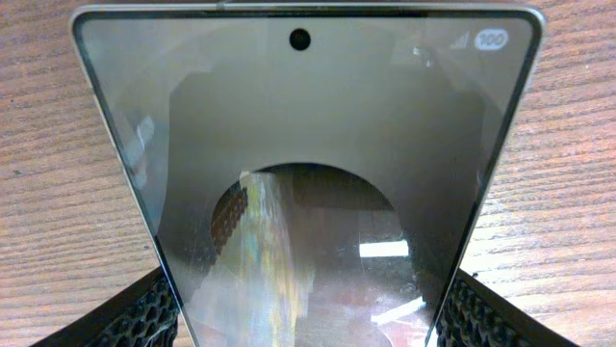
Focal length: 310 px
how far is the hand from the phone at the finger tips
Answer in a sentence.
The straight-line distance between the gripper tips and the phone is 5.3 centimeters.

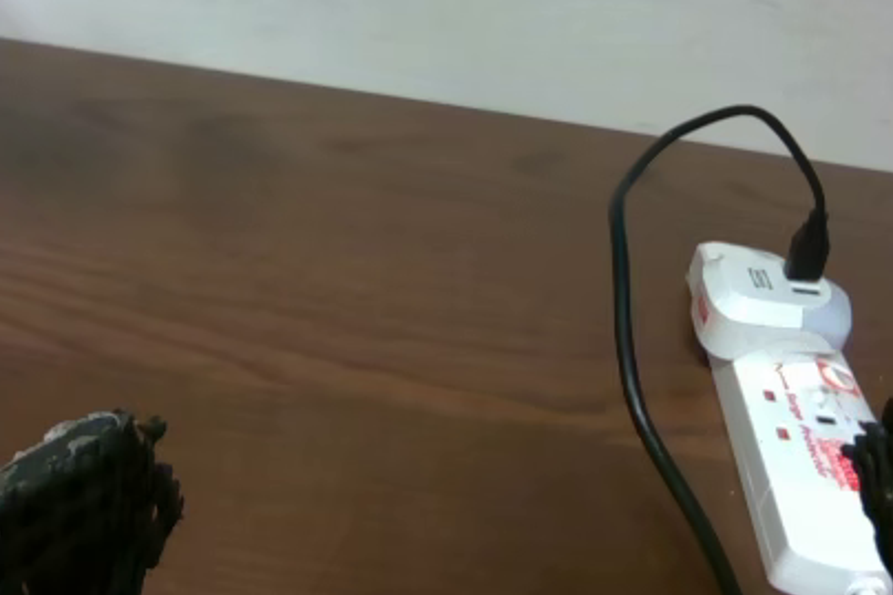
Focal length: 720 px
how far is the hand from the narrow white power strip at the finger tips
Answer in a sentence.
The straight-line distance between the gripper tips and the narrow white power strip is 28.2 centimeters.

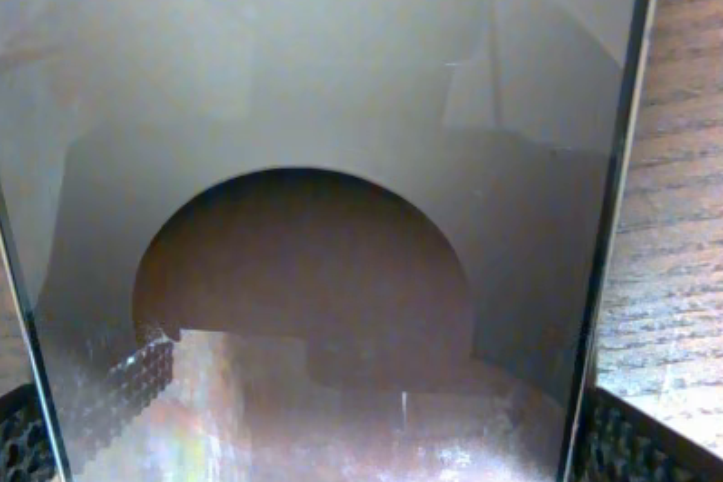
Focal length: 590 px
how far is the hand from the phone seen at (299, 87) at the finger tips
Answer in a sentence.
The straight-line distance between the gripper tips and the phone is 5.6 centimeters.

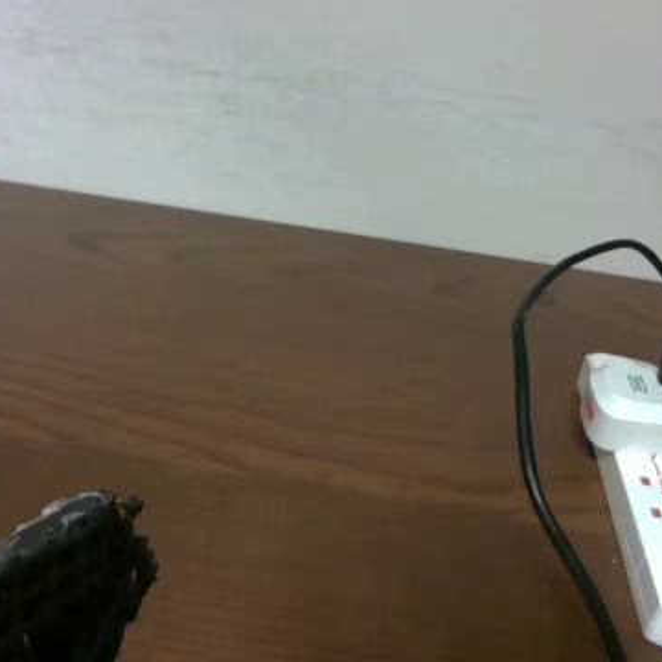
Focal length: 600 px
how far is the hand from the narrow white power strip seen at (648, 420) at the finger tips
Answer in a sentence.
The straight-line distance between the gripper tips and the narrow white power strip is 28.1 centimeters.

